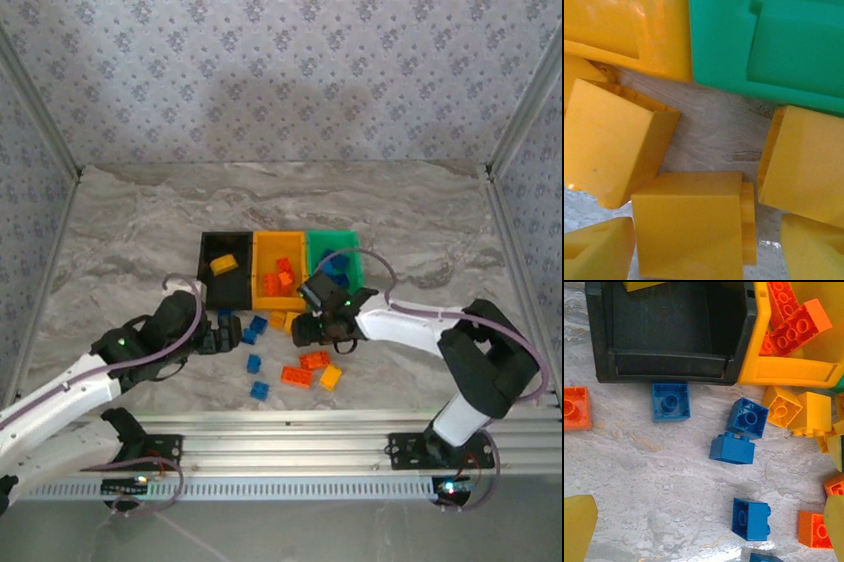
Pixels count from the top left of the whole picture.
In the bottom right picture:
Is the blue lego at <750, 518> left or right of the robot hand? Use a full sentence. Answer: The side of the gripper that the blue lego at <750, 518> is on is the right.
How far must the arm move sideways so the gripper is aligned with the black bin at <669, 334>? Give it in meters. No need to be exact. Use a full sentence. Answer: Measured sideways from the fingers, the position of the black bin at <669, 334> is 0.04 meters to the left.
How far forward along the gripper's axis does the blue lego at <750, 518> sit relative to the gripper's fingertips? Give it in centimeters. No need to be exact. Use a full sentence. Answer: The remaining forward travel before the fingers are even with the blue lego at <750, 518> is 7 centimeters.
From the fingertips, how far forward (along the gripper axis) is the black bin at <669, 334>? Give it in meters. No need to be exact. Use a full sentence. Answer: The black bin at <669, 334> lies ahead of the gripper tips, along the gripper axis, by 0.18 meters.
